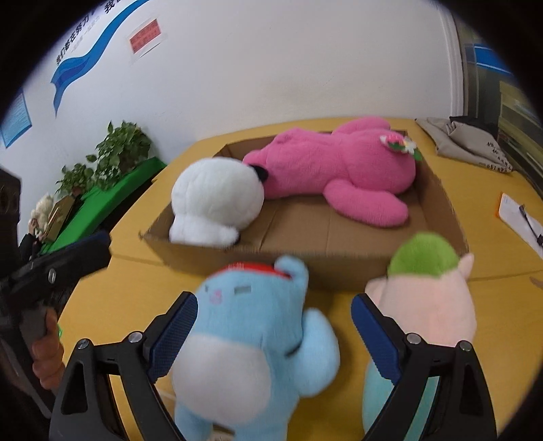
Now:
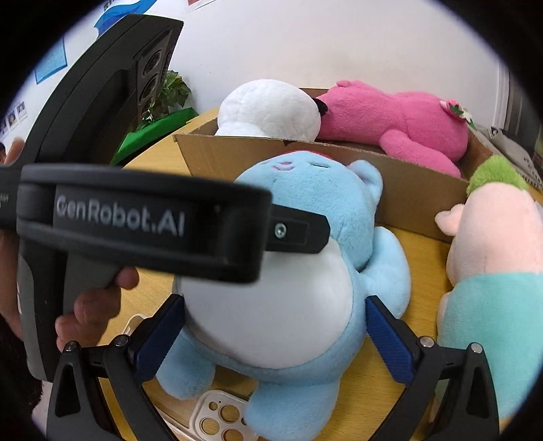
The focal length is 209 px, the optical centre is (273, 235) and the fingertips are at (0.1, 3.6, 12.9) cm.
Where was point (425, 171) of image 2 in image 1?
[348, 260]
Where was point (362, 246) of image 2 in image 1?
[286, 339]
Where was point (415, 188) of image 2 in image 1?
[341, 270]
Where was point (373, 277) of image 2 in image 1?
[300, 359]
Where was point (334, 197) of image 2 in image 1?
[253, 319]
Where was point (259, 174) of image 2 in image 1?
[202, 306]
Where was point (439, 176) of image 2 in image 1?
[362, 260]
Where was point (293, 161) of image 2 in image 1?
[223, 291]
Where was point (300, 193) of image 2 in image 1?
[228, 322]
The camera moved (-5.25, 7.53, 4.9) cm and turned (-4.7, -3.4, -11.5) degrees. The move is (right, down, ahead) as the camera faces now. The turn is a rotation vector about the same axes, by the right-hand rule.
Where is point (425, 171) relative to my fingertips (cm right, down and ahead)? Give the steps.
Same point in image 1: (348, 260)
Lens distortion: too large to triangulate
Depth by eye ~ 13.6 cm
Right of the camera ~ 12.9 cm
Down from the camera ~ -5.4 cm
Offset = (right, down, depth) - fingertips = (12.9, -5.4, 13.6) - (0.1, 3.6, 12.9) = (12.8, -9.0, 0.7) cm
Between the fingers? no
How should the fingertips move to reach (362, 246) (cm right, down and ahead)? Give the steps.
Same point in image 1: (286, 339)
Lens distortion: too large to triangulate
Depth by eye ~ 12.0 cm
Right of the camera ~ 5.5 cm
Down from the camera ~ 0.7 cm
Offset = (right, down, depth) - fingertips = (5.5, 0.7, 12.0) - (0.1, 3.6, 12.9) = (5.4, -2.9, -0.9) cm
Between the fingers? no
